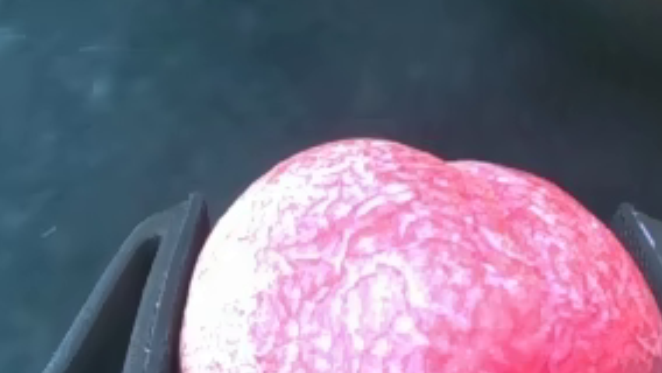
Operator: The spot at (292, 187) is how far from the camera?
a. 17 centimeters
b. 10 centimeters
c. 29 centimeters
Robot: b
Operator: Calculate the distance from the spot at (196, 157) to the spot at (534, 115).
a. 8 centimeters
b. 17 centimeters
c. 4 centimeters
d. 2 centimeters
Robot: a
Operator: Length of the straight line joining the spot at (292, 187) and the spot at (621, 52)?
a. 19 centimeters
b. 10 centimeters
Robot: b
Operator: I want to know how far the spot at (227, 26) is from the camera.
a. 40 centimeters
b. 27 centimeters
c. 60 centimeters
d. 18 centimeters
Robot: d
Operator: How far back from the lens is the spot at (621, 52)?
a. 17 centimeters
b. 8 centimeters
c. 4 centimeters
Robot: a
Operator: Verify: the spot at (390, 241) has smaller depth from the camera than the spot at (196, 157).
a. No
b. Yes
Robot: b
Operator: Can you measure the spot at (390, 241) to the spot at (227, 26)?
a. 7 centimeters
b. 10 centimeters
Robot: b
